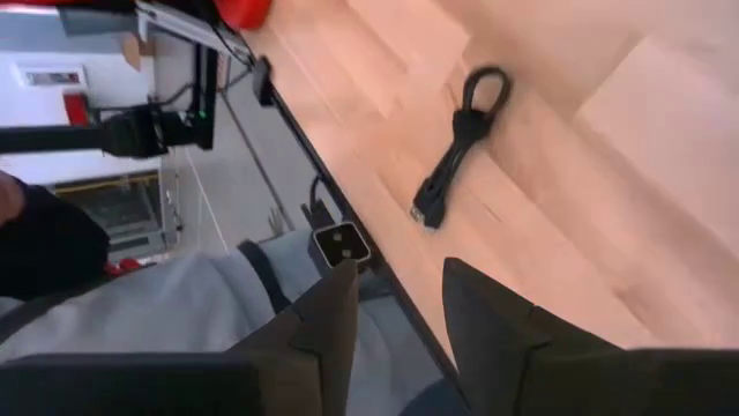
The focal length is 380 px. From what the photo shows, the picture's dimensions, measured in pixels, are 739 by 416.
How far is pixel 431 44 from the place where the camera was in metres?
0.248

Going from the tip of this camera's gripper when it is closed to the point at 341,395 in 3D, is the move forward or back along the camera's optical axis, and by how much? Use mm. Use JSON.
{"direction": "back", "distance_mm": 31}

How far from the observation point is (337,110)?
35.4 centimetres

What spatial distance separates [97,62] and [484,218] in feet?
15.473

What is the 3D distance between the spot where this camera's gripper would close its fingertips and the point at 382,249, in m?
0.234

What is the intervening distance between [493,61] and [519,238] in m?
0.105

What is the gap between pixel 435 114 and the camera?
258mm

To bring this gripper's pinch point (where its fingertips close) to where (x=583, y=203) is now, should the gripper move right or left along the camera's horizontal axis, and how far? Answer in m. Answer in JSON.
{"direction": "right", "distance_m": 0.101}

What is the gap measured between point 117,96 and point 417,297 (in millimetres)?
4652

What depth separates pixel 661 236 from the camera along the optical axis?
167mm

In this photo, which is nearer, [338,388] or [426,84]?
[338,388]

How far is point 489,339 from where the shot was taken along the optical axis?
0.075 meters

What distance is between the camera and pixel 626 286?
183 millimetres

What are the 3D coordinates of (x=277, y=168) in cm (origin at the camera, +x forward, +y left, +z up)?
(222.6, 52.7, 25.3)

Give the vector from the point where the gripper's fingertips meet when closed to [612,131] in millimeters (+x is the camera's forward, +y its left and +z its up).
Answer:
(64, -104, 56)

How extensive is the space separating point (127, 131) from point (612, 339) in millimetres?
694

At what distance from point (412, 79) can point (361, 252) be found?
154 millimetres

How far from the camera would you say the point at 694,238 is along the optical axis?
0.158m

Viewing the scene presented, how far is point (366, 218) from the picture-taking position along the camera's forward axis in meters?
0.353

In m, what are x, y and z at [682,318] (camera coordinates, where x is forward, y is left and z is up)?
(0.167, -0.143, -0.048)

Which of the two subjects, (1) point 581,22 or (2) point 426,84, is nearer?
(1) point 581,22

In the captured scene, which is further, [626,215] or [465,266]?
[626,215]

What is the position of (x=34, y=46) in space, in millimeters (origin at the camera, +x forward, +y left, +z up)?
(3550, 3174, 1566)

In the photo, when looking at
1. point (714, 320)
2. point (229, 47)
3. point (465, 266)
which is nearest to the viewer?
point (465, 266)

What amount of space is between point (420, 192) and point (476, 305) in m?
0.198

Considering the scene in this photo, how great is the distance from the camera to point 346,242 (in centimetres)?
34.0

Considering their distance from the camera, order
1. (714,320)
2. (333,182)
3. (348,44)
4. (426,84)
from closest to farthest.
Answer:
1. (714,320)
2. (426,84)
3. (348,44)
4. (333,182)
